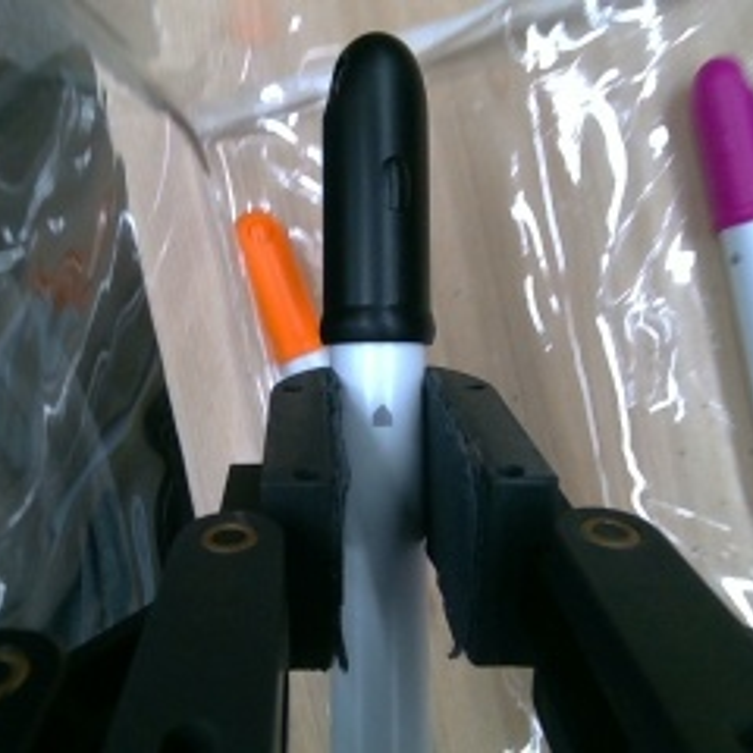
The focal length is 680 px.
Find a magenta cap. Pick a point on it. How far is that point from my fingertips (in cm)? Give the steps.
Where the fingertips would meet: pixel (372, 416), depth ≈ 11.2 cm
Magenta cap: pixel (748, 199), depth ≈ 18.4 cm
Ahead = object depth − fingertip depth = 18.4 − 11.2 = 7.2 cm
Right of the fingertips ≈ 10.8 cm
Down from the fingertips ≈ -5.5 cm
Straight-line distance = √(ahead² + right² + down²) = √(7.2² + 10.8² + (-5.5)²) = 14.1 cm
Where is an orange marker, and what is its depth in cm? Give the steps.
Position in the image: (283, 305)
Edges: (256, 298), (304, 282)
Size in pixels = √((304 − 256)² + (298 − 282)²) = 51 px
Real size ≈ 1.5 cm
Depth = focal length × real size ÷ size in pixels = 680 × 1.5 ÷ 51 = 20.0 cm
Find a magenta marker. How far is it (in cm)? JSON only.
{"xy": [732, 145], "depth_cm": 18.5}
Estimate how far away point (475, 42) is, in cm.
20.6
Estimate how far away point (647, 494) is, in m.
0.203
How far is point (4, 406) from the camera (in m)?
0.261
